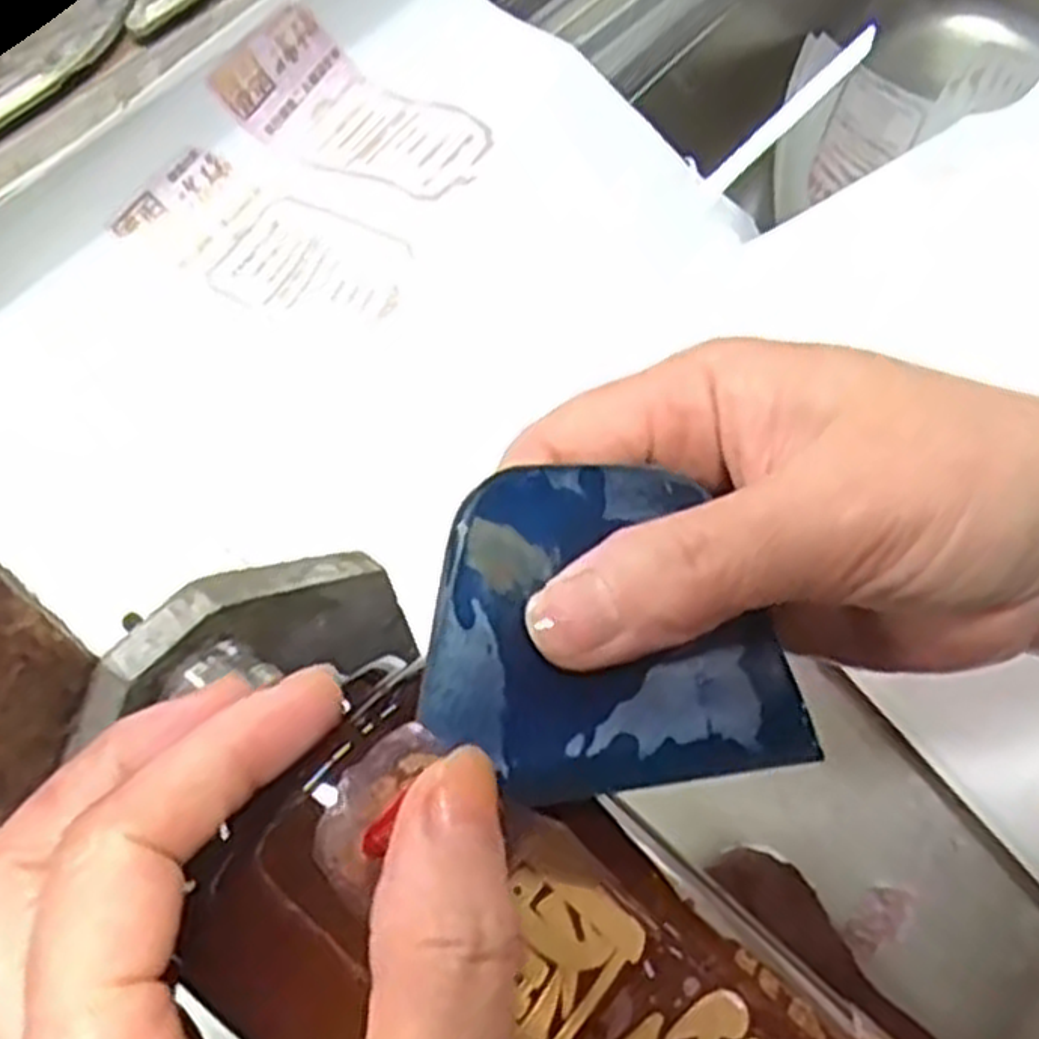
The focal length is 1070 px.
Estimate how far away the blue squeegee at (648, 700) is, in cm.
19.5
